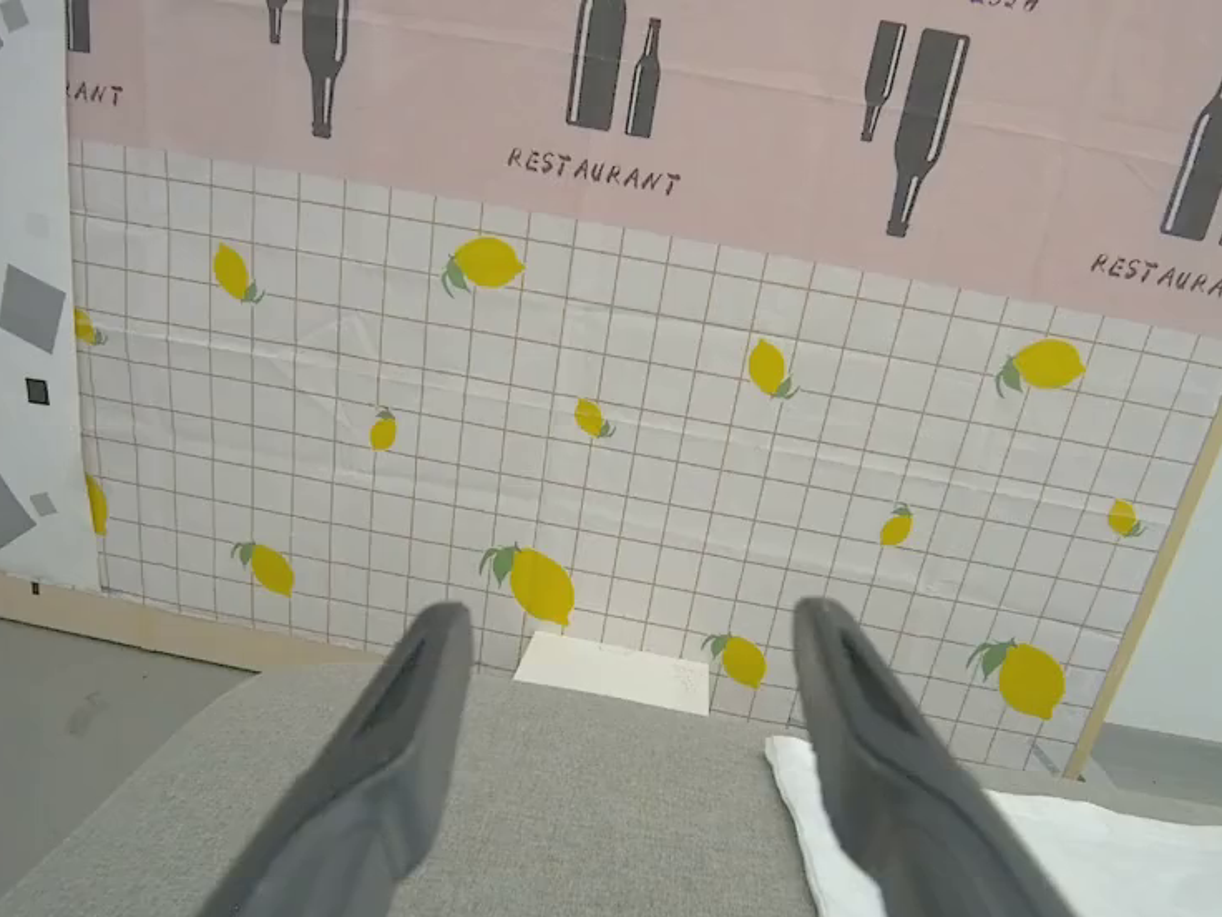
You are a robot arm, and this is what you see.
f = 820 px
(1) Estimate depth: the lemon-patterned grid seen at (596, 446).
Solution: 36.8 inches.
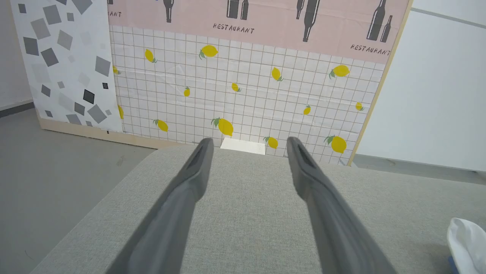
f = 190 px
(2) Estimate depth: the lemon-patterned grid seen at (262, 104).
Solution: 36.4 inches.
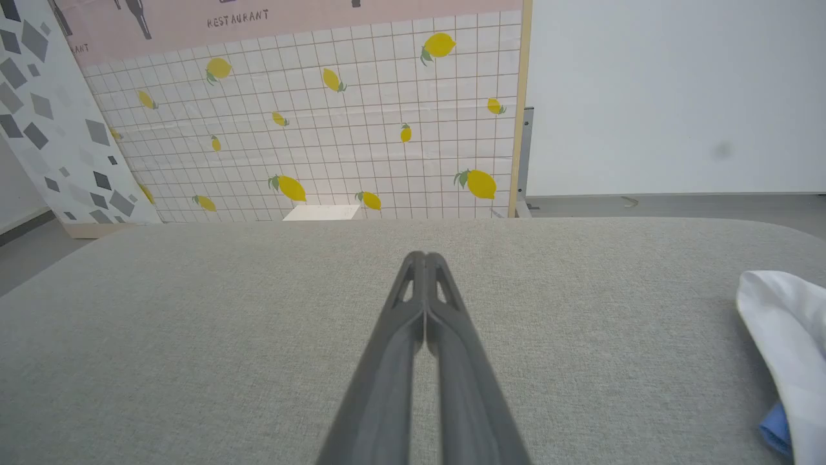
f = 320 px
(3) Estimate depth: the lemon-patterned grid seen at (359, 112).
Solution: 33.9 inches.
